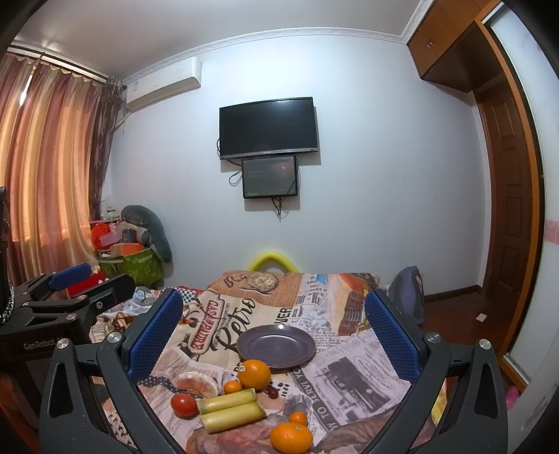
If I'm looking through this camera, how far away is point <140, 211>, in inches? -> Point <140, 211> sits about 62.3 in away.
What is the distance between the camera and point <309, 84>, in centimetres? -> About 140.6 cm from the camera.
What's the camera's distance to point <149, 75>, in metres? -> It's about 1.415 m away.
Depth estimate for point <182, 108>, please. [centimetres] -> Maybe 157.2 cm.
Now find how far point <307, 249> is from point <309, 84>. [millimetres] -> Around 1305 mm.
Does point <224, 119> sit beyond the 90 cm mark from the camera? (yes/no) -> Yes.
